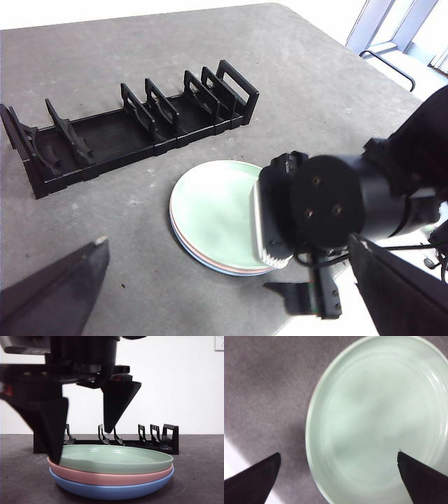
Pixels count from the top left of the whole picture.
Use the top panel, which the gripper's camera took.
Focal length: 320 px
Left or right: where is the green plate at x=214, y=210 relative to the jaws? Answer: Left.
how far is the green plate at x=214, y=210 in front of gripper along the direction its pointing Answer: 33.5 cm.
